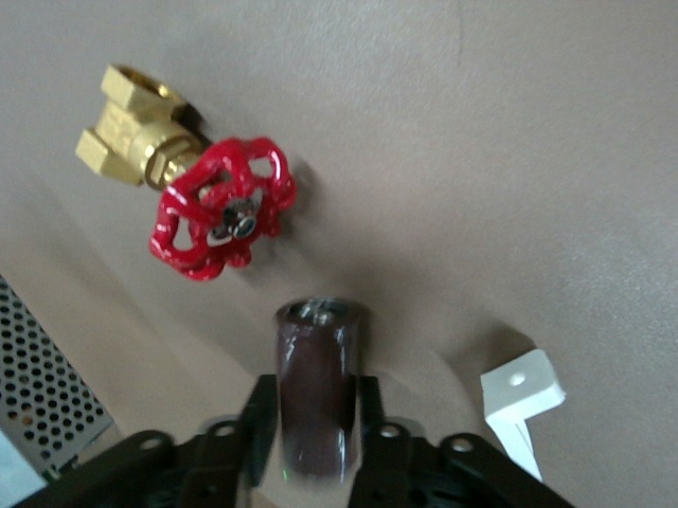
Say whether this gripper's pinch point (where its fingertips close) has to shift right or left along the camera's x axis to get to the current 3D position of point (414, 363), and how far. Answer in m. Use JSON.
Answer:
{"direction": "right", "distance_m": 0.039}

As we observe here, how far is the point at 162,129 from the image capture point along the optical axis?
0.133m

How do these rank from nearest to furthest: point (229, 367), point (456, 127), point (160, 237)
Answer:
point (160, 237) → point (456, 127) → point (229, 367)

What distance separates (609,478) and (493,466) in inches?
3.74

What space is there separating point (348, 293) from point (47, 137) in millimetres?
139

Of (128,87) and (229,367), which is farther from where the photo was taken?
(229,367)

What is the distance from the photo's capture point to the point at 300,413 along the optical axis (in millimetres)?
139

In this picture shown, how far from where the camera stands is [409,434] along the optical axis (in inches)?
4.63

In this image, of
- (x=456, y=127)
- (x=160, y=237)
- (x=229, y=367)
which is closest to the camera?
(x=160, y=237)

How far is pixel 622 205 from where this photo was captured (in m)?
0.132

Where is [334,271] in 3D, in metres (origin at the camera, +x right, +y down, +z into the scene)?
(-0.003, 0.005, 0.157)

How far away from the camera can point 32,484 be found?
16.5cm

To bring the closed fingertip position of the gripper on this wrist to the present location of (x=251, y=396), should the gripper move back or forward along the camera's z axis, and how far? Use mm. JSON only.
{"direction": "back", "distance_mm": 21}

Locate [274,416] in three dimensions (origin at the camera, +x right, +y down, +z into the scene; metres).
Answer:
(-0.025, 0.059, 0.153)

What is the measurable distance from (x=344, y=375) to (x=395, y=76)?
101mm

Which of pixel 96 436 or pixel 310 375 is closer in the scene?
pixel 310 375

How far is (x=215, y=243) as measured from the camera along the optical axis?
134 millimetres

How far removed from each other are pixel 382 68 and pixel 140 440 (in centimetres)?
13.3

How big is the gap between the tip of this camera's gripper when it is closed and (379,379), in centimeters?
2.9

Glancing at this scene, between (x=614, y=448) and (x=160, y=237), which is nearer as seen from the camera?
(x=160, y=237)

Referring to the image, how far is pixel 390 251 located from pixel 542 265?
0.174 ft

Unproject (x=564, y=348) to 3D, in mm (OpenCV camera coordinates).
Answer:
(81, 33, 148)

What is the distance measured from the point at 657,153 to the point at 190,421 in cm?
21.2

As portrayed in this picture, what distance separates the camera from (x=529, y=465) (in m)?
0.135

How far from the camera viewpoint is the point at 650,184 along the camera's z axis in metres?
0.129

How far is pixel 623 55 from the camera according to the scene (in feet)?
0.399

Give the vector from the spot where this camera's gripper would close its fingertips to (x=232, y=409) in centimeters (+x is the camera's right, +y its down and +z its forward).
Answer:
(-3.9, 0.6, 2.1)
